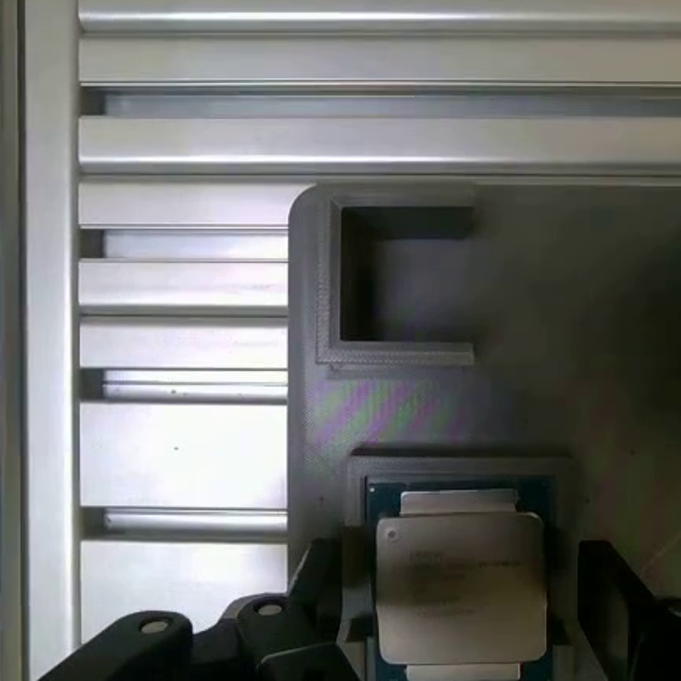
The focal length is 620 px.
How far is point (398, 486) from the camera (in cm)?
15.5
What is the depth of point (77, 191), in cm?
17.4
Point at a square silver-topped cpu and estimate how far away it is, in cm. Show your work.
Position in the image: (462, 583)
Edges: (375, 590), (544, 586)
Size in pixels = √((544 - 375)² + (590 - 586)²) = 169 px
Physical size ≈ 4.2 cm
Distance = focal length · physical size / size in pixels = 620 · 4.2 / 169 = 15.4 cm
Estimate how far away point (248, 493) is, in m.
0.174
